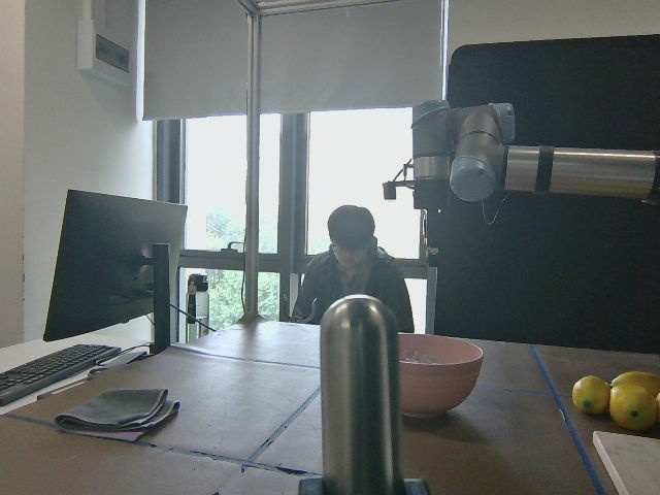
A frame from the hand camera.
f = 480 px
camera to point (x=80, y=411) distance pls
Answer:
675 millimetres
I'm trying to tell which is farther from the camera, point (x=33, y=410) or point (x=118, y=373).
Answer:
point (x=118, y=373)
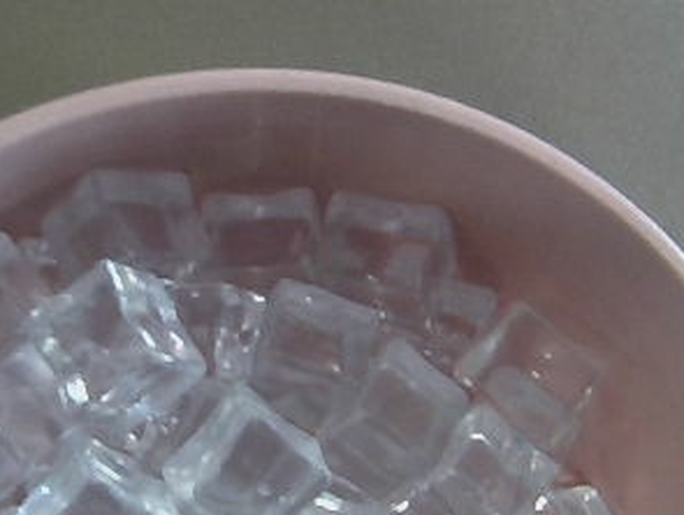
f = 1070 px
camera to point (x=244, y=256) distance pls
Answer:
218 millimetres
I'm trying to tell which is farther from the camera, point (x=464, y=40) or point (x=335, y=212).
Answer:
point (x=464, y=40)
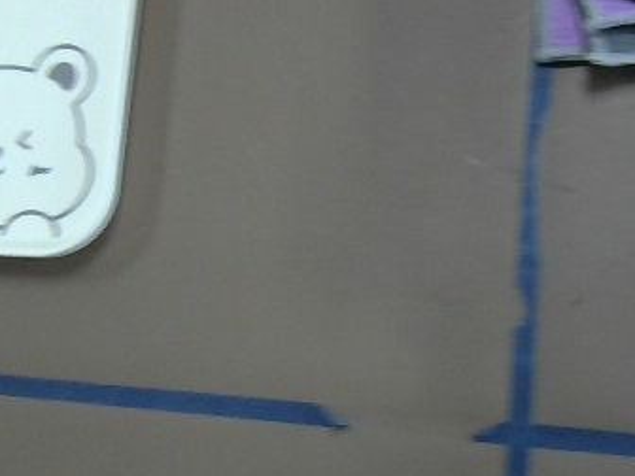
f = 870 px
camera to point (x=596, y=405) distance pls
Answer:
347 millimetres
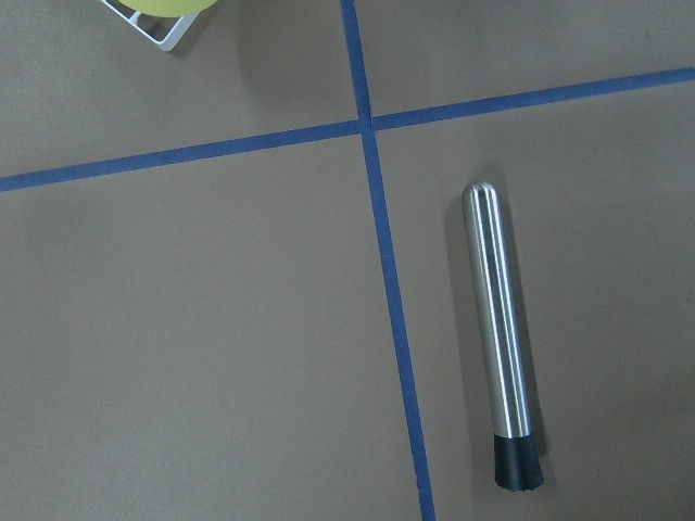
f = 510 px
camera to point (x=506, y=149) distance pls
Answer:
353 millimetres
